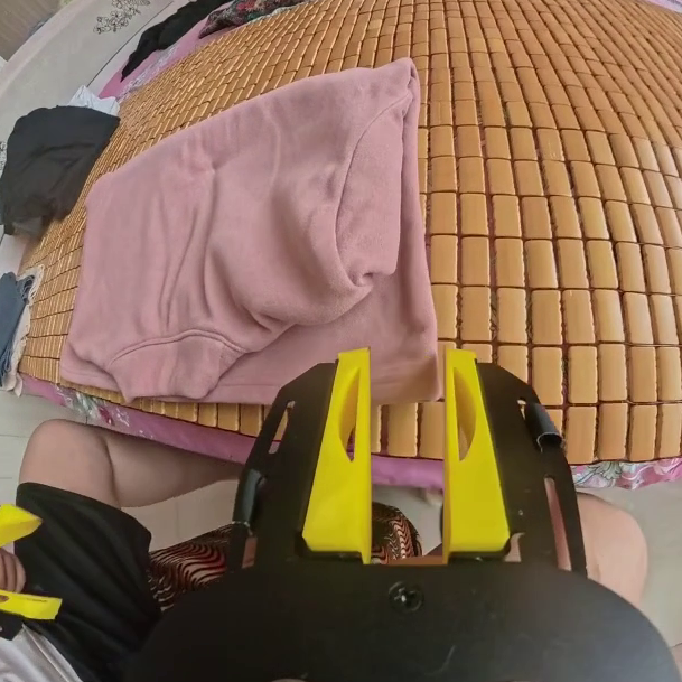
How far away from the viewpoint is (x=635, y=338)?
159mm

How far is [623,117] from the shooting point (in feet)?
0.612

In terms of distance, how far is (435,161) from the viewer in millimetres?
249

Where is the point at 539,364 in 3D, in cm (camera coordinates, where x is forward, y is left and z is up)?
(18.6, -13.5, -1.6)

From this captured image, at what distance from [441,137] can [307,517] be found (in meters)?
0.316

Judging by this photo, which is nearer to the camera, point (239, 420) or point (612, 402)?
point (612, 402)

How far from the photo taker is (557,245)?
19.6 centimetres

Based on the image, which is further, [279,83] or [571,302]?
[279,83]

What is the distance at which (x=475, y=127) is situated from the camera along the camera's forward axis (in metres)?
0.242

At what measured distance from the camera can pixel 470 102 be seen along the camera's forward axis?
25.1 cm

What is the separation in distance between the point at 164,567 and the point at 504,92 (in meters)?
0.746

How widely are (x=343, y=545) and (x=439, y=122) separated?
1.115 feet

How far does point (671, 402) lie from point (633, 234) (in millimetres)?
139

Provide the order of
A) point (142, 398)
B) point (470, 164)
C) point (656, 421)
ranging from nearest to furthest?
point (656, 421) → point (470, 164) → point (142, 398)

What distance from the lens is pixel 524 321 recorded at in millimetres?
195

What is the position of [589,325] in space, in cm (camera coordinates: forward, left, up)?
(17.5, -17.4, 1.3)

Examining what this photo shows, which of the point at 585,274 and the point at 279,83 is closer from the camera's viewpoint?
the point at 585,274

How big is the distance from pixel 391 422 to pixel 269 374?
0.106 metres

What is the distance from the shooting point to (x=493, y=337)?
0.202m

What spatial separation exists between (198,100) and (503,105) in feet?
1.832

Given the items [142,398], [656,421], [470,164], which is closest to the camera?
[656,421]

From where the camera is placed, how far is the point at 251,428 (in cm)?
26.3

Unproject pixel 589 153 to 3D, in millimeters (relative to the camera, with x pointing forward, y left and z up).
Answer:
(197, -218, 179)
